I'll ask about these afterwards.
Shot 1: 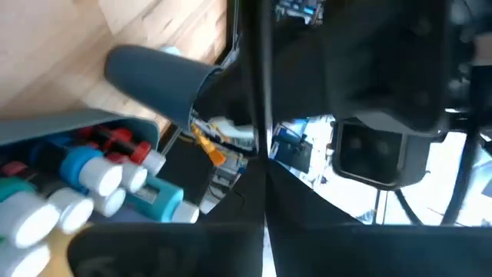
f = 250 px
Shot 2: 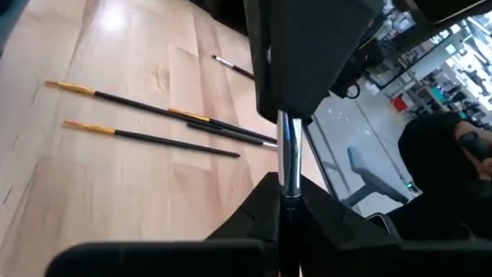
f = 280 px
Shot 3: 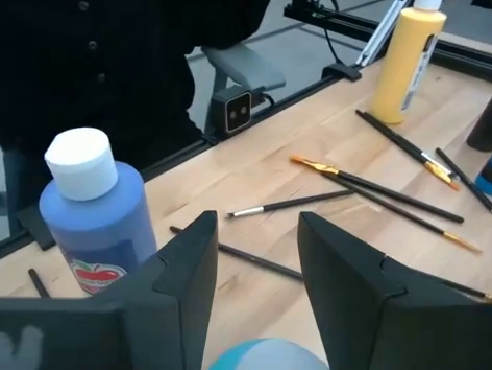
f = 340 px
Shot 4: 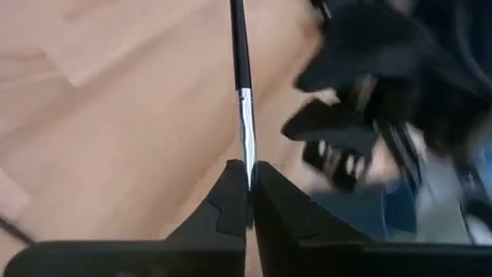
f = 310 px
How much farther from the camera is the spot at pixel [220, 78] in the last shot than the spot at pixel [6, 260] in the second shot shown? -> 0.206 m
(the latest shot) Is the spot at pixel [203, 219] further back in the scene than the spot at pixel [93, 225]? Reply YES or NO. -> NO
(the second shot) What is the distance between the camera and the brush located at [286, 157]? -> About 0.079 m
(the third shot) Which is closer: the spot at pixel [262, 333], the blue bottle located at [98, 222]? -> The blue bottle located at [98, 222]
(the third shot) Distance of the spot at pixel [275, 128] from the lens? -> About 0.452 m
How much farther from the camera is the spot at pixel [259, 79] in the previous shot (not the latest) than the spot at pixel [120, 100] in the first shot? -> 0.348 m
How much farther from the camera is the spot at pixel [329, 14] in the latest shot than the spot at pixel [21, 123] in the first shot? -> 0.298 m
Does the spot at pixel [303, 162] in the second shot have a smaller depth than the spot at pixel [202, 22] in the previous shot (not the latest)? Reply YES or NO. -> YES
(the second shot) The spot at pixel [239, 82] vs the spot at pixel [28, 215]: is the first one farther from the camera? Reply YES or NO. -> YES
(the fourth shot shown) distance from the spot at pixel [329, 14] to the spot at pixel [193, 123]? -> About 0.325 m
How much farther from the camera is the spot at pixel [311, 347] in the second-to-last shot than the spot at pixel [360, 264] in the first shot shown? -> 0.210 m
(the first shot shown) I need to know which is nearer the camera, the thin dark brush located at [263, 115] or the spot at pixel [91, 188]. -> The thin dark brush located at [263, 115]
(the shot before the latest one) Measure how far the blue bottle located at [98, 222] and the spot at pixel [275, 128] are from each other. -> About 0.335 m
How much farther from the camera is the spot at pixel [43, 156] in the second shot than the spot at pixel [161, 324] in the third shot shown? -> 0.140 m
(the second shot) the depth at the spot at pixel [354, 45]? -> About 0.074 m
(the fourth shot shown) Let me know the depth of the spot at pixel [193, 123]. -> About 0.316 m
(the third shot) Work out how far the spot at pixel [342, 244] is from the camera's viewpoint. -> About 0.081 m
